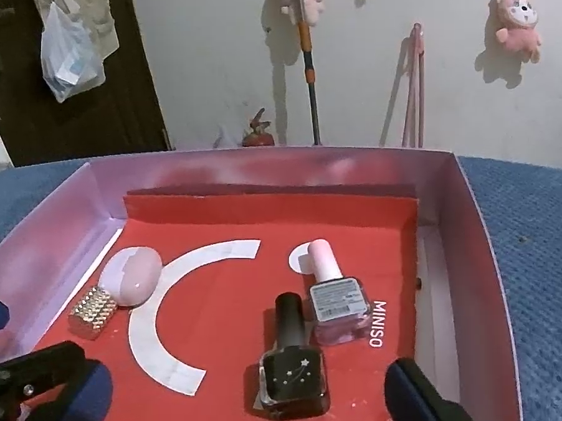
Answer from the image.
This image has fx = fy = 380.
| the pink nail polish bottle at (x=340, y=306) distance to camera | 21.3cm |
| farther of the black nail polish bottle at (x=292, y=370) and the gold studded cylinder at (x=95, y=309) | the gold studded cylinder |
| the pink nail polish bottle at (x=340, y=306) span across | 3.2cm |
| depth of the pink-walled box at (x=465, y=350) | 18.0cm |
